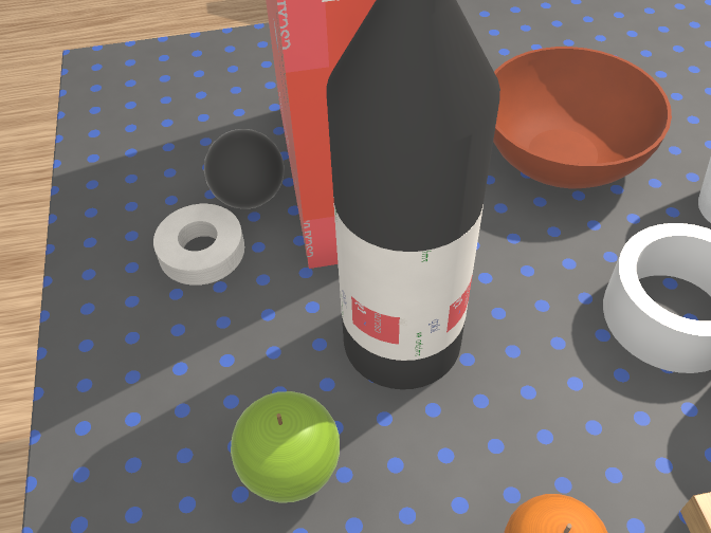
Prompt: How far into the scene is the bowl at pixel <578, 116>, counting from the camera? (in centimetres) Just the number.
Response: 70.0

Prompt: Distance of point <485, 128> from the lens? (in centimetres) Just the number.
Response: 36.8

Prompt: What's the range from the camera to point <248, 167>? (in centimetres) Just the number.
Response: 60.1

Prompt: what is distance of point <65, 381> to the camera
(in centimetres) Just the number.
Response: 55.0

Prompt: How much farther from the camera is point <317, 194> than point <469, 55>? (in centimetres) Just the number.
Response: 19.2

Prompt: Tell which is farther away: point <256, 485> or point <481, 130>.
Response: point <256, 485>

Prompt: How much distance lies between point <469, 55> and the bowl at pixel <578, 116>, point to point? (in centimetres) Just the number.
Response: 38.3

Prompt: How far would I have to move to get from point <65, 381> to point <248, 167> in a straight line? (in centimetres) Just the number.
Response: 21.3

